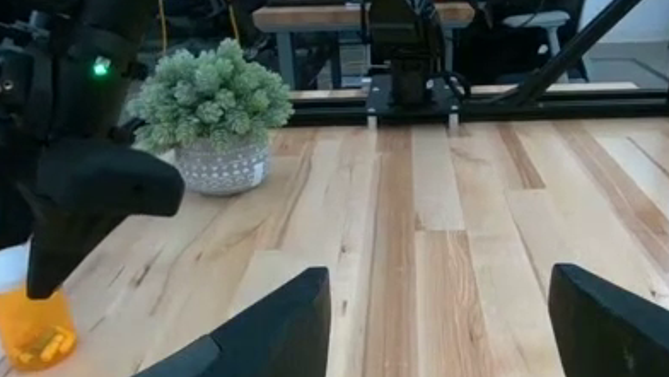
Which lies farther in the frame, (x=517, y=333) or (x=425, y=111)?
(x=425, y=111)

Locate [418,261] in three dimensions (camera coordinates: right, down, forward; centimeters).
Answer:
(6.7, 5.8, 43.3)

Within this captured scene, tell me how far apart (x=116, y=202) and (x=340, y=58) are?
281.1 centimetres

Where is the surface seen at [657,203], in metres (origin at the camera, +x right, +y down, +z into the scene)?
(0.301, 0.014, 0.484)

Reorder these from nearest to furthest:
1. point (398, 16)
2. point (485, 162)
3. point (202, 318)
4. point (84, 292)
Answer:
point (202, 318)
point (84, 292)
point (485, 162)
point (398, 16)

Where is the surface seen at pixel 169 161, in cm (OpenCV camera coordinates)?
(-19.7, -3.3, 69.4)

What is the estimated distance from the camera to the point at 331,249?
46.1 cm

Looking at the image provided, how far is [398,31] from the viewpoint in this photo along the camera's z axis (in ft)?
2.193

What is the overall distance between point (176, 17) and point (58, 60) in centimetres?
392.1

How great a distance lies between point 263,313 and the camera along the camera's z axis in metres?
0.085

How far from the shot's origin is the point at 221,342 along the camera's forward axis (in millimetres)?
75

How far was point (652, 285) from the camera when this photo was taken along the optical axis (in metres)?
0.373

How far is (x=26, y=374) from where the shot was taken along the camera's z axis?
1.170 feet

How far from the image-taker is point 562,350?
0.316 ft

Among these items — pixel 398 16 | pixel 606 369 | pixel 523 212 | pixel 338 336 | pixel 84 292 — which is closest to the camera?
pixel 606 369

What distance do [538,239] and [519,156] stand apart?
0.190 meters

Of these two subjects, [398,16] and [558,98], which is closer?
[398,16]

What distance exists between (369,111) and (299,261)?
340 millimetres

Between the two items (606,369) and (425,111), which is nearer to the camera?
(606,369)

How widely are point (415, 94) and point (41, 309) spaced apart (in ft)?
1.696

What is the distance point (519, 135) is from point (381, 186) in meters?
0.219

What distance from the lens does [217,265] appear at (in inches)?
17.90

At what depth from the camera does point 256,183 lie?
578 millimetres
